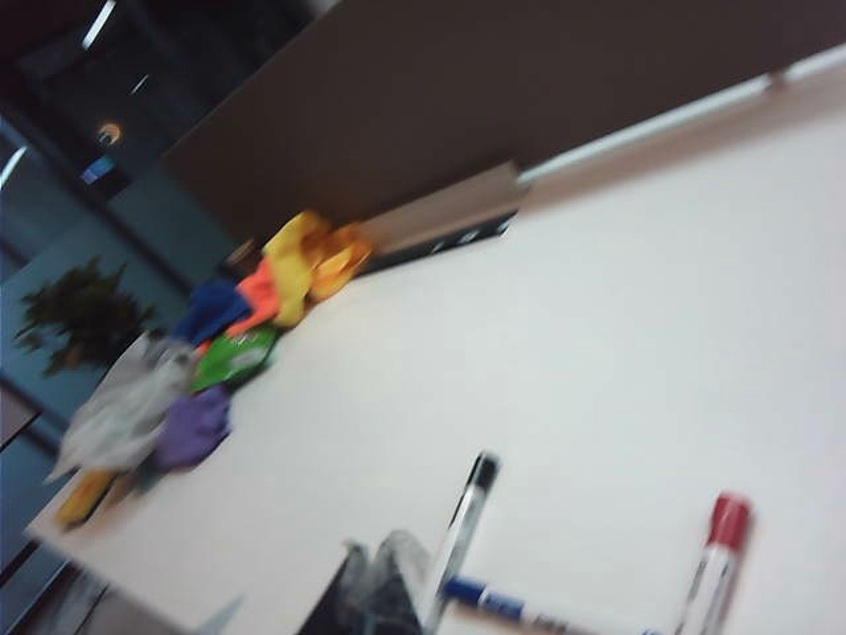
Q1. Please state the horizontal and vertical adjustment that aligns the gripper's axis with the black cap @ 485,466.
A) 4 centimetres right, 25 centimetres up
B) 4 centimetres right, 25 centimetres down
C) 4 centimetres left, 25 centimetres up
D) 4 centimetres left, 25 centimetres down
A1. B

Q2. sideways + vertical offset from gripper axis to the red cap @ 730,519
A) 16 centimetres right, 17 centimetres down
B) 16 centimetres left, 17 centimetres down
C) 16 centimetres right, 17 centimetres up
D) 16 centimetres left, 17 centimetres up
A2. A

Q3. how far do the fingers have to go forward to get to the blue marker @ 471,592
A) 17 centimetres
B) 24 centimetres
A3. A

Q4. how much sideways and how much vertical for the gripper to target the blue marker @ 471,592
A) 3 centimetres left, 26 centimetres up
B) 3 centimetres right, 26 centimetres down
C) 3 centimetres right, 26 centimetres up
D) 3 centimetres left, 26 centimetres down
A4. B

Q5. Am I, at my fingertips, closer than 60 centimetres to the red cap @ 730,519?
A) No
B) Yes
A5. B

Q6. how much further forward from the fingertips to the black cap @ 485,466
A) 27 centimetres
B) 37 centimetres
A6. A

